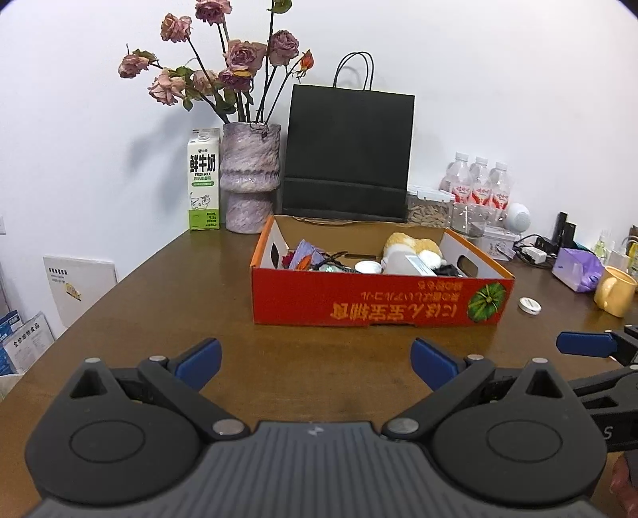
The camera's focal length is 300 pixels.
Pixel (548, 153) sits 24.7 in from the camera.
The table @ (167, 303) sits 14.1 in from the camera.
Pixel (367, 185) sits 23.4 in from the camera.
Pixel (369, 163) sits 22.7 in from the camera.
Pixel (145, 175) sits 27.8 in from the camera.
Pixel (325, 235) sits 20.9 in from the camera.
